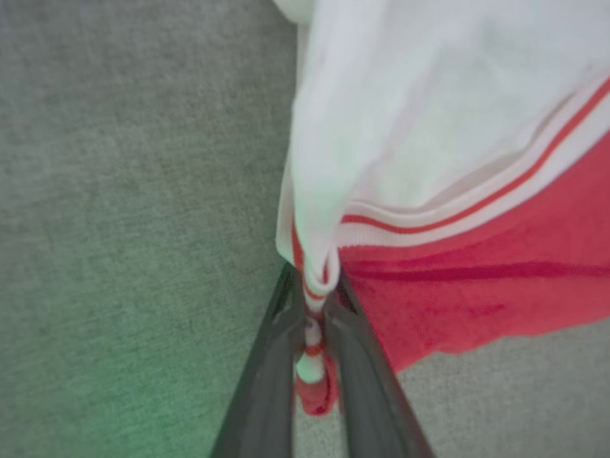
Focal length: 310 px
Report the depth value at the spot at [291, 250]. [mm] Format: JSON Answer: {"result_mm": 87}
what is distance between the spot at [38, 52] and the spot at [135, 357]
[mm] Format: JSON Answer: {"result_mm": 80}
Estimate the camera's range to the spot at [603, 249]. [mm] Format: JSON Answer: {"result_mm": 103}
Looking at this photo, is the spot at [506, 158] farther from the camera than the spot at [38, 52]? Format: JSON Answer: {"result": true}
How far from the camera would you say the spot at [490, 308] is, in mm? Format: JSON Answer: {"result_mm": 100}
